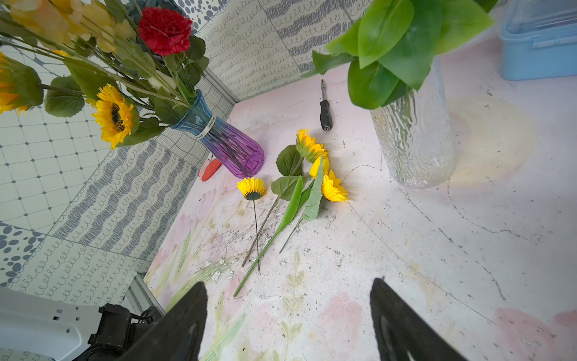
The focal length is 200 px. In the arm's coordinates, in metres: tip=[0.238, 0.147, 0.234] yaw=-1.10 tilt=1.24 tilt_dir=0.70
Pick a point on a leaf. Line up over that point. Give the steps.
Leaf: at (387, 18)
Going straight down, the gripper lands at: (392, 333)
Error right in the picture: about 0.094 m (measured parallel to the ground, though from here the point appears left of the landing spot)
Error up in the picture: about 0.142 m
Picture right, in the arm's axes = (cos(yaw), sin(yaw)) = (cos(-1.10), sin(-1.10)) = (0.454, -0.891)
Picture up, in the arm's axes = (-sin(yaw), cos(yaw)) = (0.891, 0.454)
Move = error right * picture right + error up * picture up = 0.094 * (0.454, -0.891) + 0.142 * (0.891, 0.454) = (0.169, -0.019) m
Goal = tip + move = (0.238, 0.147) + (0.169, -0.019) = (0.407, 0.128) m
Distance to move = sqrt(0.169^2 + (-0.019)^2) = 0.170 m
Lined up to begin with (within 0.02 m)? 0.170 >= 0.02, so no
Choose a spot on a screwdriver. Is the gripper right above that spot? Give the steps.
Screwdriver: at (325, 114)
Going straight down, the gripper lands at: (392, 333)
Error right in the picture: about -0.017 m
Error up in the picture: about 0.375 m
Picture right, in the arm's axes = (cos(yaw), sin(yaw)) = (cos(-1.10), sin(-1.10)) = (0.454, -0.891)
Picture up, in the arm's axes = (-sin(yaw), cos(yaw)) = (0.891, 0.454)
Move = error right * picture right + error up * picture up = -0.017 * (0.454, -0.891) + 0.375 * (0.891, 0.454) = (0.326, 0.185) m
Goal = tip + move = (0.238, 0.147) + (0.326, 0.185) = (0.564, 0.332) m
Distance to move = sqrt(0.326^2 + 0.185^2) = 0.375 m
Lined up (within 0.02 m)? 0.375 >= 0.02, so no
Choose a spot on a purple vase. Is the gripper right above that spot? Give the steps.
Purple vase: at (233, 147)
Going straight down, the gripper lands at: (392, 333)
Error right in the picture: about -0.236 m
Error up in the picture: about 0.347 m
Picture right, in the arm's axes = (cos(yaw), sin(yaw)) = (cos(-1.10), sin(-1.10)) = (0.454, -0.891)
Picture up, in the arm's axes = (-sin(yaw), cos(yaw)) = (0.891, 0.454)
Move = error right * picture right + error up * picture up = -0.236 * (0.454, -0.891) + 0.347 * (0.891, 0.454) = (0.202, 0.368) m
Goal = tip + move = (0.238, 0.147) + (0.202, 0.368) = (0.440, 0.515) m
Distance to move = sqrt(0.202^2 + 0.368^2) = 0.420 m
Lined up (within 0.02 m)? 0.420 >= 0.02, so no
